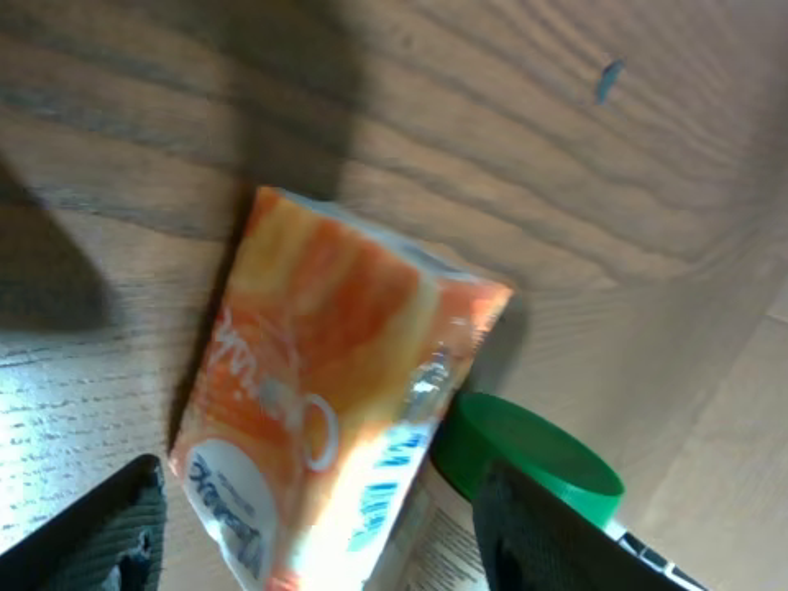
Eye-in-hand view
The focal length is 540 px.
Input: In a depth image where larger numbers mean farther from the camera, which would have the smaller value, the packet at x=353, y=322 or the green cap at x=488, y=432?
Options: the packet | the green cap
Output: the packet
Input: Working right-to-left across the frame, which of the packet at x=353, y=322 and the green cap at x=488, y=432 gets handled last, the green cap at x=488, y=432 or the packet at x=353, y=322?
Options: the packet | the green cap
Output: the packet
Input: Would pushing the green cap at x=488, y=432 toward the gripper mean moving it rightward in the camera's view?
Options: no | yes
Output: no
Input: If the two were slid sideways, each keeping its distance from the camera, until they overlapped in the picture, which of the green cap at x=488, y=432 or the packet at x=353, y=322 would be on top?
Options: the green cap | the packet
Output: the packet
